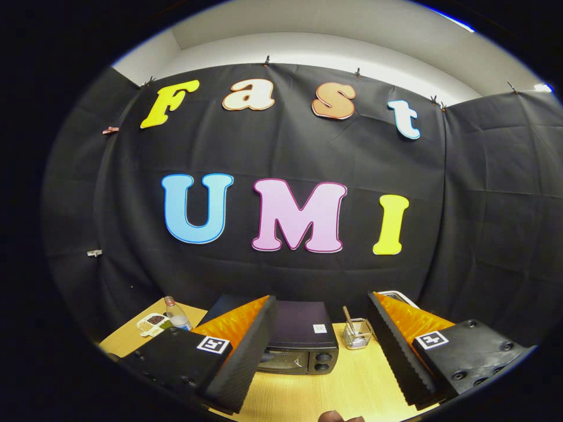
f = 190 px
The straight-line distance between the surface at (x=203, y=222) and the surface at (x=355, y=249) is 62.8 centimetres.
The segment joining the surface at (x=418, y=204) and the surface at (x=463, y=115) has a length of 71.8 centimetres.
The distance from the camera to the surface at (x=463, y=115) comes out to 57.0 centimetres.
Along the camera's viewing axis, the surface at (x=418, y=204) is 72.0 centimetres out.
